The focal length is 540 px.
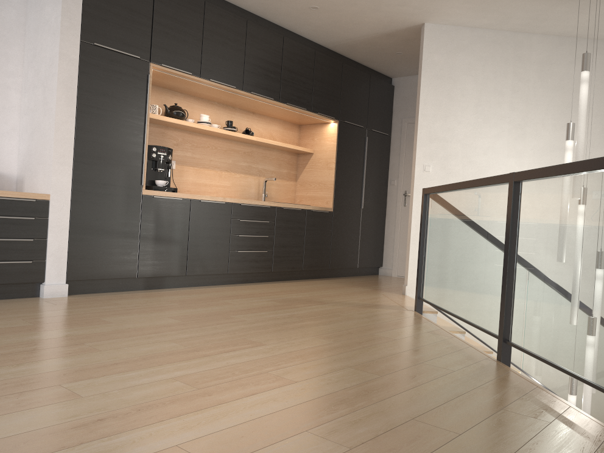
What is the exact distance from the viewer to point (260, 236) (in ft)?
18.2

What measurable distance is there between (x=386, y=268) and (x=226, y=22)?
3.85m

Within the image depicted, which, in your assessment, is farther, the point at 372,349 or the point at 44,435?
the point at 372,349

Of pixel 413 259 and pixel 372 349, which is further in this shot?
pixel 413 259

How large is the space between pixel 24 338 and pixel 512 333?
97.6 inches

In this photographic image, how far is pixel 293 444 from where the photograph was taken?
1.63 m

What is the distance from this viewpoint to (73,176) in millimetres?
4015

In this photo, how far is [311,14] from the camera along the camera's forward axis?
5309 millimetres

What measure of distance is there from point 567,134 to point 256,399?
11.5 feet

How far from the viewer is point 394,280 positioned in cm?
679

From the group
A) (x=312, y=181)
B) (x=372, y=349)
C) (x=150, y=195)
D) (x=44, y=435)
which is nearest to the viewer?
(x=44, y=435)

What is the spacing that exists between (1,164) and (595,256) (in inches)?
161

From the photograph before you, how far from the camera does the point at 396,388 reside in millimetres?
2267

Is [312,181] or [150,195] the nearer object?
[150,195]

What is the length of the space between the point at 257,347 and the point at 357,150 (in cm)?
436

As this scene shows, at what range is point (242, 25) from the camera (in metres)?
5.20

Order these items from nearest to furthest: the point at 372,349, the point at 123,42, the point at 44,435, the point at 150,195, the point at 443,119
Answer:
the point at 44,435 < the point at 372,349 < the point at 123,42 < the point at 150,195 < the point at 443,119

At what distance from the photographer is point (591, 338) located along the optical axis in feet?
7.00

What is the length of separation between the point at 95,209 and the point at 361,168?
364 centimetres

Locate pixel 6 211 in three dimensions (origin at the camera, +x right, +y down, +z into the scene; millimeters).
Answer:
(-2009, -101, 3677)

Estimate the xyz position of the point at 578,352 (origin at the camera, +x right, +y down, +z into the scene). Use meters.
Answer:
(1.13, 0.52, 2.21)

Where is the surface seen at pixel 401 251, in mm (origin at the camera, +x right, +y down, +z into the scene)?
(1331, 338, 7215)

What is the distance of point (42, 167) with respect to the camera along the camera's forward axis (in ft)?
13.1
